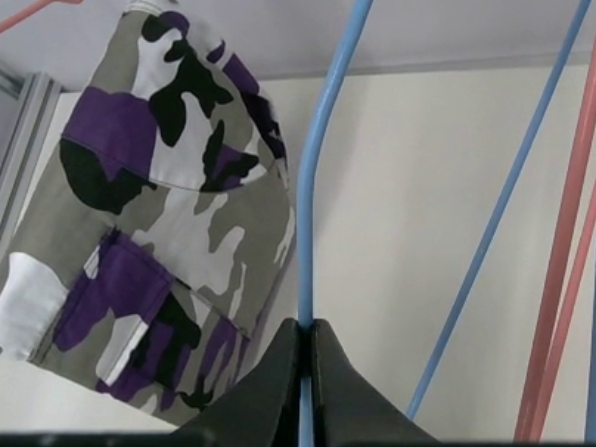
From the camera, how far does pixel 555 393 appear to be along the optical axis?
47.0cm

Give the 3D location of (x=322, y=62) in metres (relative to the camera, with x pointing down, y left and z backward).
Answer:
(-0.194, -0.030, -0.710)

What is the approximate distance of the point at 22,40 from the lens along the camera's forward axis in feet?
2.729

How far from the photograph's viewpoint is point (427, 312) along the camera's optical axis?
0.544 meters

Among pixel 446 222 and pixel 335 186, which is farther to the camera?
pixel 335 186

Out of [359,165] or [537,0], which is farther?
[359,165]

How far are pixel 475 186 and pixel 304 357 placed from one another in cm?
48.9

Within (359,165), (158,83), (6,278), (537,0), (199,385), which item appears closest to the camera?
(6,278)

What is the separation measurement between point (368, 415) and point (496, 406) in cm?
45.5

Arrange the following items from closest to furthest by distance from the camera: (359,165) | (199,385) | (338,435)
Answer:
(338,435)
(199,385)
(359,165)

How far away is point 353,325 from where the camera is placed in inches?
22.52

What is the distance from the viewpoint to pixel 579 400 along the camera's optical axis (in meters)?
0.459

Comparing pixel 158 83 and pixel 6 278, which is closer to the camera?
pixel 6 278

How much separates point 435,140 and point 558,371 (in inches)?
10.30

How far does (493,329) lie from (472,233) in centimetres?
9.6

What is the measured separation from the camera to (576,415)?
0.456 meters

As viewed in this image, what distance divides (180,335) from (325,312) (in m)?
0.188

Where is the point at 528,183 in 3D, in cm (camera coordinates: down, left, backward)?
(-3.8, -22.1, -54.8)

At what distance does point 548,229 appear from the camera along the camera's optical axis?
52.3 cm

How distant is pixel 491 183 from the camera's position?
1.851 feet

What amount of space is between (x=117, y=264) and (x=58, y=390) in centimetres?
40.5

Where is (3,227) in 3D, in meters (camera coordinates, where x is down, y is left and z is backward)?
(0.007, 0.434, -0.860)

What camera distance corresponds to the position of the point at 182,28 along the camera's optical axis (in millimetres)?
424
